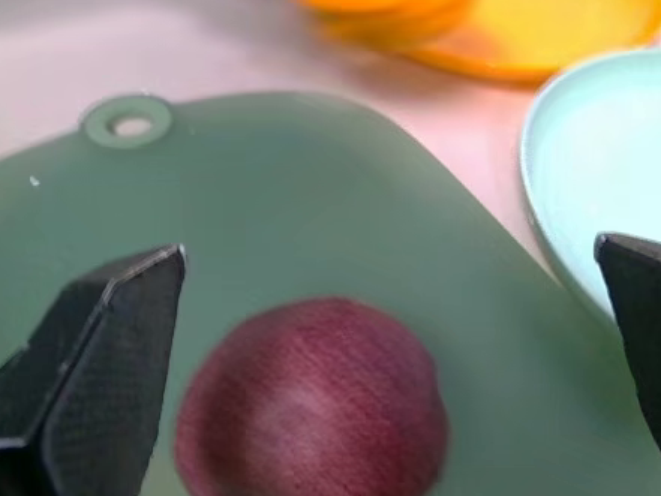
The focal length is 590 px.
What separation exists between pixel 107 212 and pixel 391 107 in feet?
0.427

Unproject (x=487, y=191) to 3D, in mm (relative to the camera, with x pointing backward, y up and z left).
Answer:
(-235, 23, -63)

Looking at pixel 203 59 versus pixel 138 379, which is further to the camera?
pixel 203 59

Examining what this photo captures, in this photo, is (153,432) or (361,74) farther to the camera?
(361,74)

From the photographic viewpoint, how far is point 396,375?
0.131 meters

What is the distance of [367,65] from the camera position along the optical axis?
28.5 centimetres

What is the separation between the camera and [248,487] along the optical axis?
0.121m

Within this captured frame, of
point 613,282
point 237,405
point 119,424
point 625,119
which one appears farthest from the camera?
point 625,119

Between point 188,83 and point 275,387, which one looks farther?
point 188,83

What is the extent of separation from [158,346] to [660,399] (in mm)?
72

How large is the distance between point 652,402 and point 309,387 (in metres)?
0.064

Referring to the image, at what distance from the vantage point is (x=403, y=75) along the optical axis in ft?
0.922

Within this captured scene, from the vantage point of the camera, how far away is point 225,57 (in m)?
0.284

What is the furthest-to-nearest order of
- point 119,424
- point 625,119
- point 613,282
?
point 625,119 → point 613,282 → point 119,424

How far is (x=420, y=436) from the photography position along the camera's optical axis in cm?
13.4

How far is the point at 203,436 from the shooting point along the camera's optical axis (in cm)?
12.4

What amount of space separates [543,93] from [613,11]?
0.120 meters

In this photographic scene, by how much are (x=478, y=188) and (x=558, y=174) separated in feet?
0.110

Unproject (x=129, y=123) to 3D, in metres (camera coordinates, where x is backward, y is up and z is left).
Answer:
(-0.247, 0.053, 0.085)

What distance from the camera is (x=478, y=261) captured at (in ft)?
0.691

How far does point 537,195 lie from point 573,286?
43mm

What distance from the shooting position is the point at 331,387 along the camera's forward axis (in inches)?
4.92

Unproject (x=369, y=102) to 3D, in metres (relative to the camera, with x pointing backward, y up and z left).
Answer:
(-0.267, 0.066, -0.018)
